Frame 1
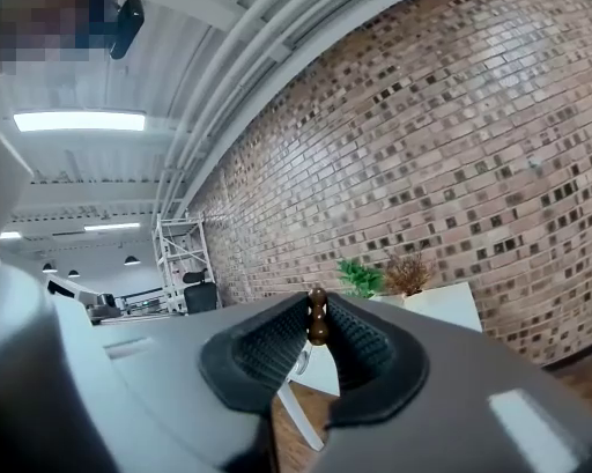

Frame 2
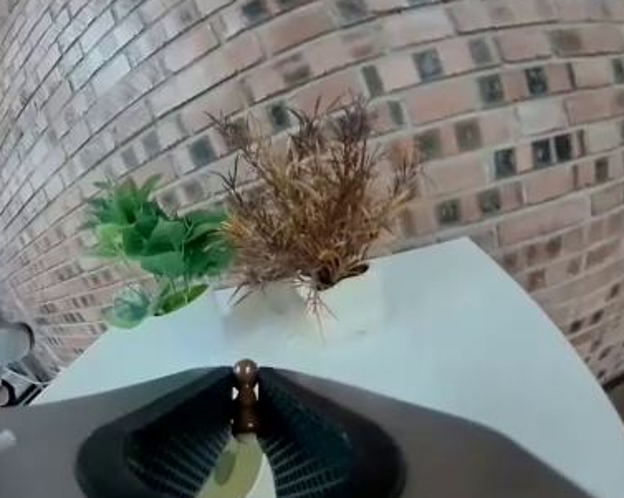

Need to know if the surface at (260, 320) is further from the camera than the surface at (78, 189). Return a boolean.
False
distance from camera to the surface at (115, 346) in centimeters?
39.9
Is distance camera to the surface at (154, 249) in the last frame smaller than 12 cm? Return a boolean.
False
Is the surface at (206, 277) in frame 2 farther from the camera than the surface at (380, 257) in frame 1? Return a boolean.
False
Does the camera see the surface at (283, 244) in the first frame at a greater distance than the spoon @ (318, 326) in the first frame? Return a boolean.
True
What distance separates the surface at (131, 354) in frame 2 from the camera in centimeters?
36.5
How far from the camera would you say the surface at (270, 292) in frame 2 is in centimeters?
45.7
